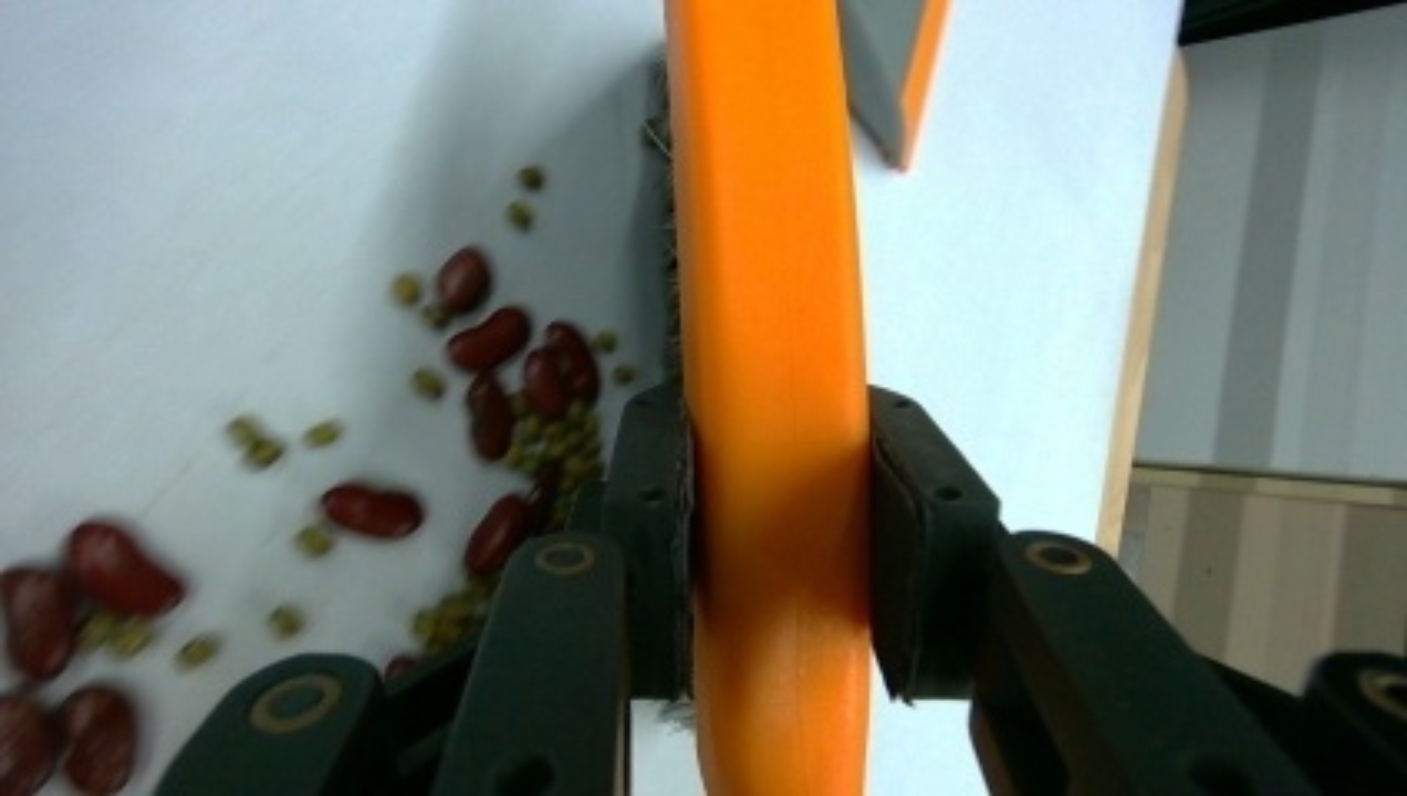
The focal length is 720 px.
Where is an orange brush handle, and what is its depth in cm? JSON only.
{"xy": [764, 190], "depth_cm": 8.2}
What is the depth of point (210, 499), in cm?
10.4
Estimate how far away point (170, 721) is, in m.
0.102
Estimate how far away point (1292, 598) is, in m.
1.060
